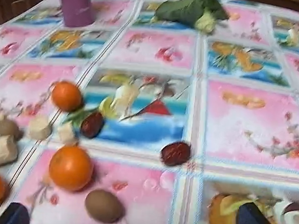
Input: How wide does the hand have to open to take the kiwi at column 104, row 205? In centimeters, please.
Output: Roughly 2.9 centimeters.
